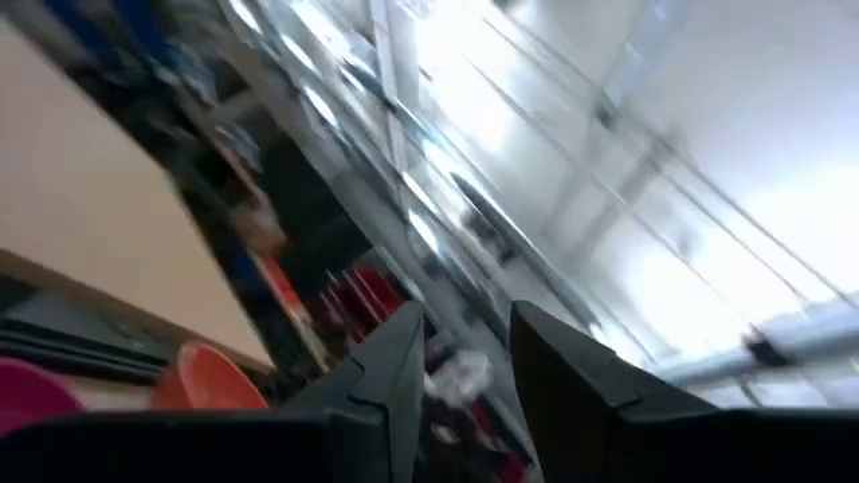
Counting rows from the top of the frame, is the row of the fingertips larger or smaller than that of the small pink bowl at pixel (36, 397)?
smaller
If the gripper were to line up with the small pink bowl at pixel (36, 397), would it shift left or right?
left
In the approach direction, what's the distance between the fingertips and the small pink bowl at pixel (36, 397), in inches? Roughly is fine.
7 in
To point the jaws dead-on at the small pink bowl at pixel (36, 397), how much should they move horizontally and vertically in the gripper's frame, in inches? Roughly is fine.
left: 13 in / down: 7 in
